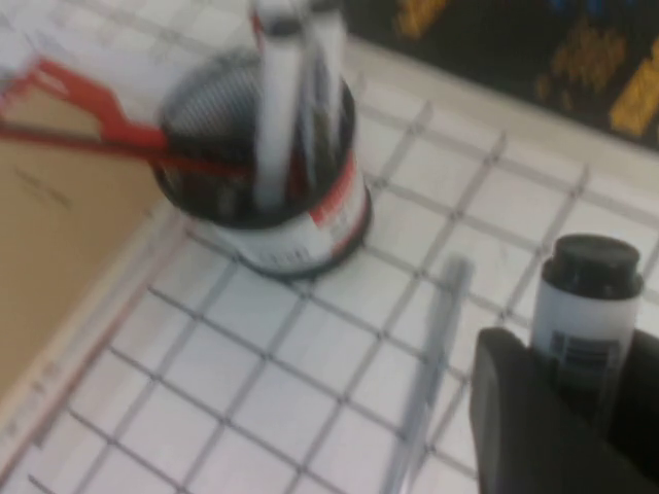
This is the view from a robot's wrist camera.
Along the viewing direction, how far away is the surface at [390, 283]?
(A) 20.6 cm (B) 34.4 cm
B
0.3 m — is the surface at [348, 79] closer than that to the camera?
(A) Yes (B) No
B
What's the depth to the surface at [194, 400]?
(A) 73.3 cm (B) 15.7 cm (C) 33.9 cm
C
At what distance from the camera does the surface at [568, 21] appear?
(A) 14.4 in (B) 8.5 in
A
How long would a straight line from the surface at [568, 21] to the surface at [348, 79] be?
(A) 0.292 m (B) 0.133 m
B
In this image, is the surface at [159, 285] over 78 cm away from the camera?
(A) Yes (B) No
B
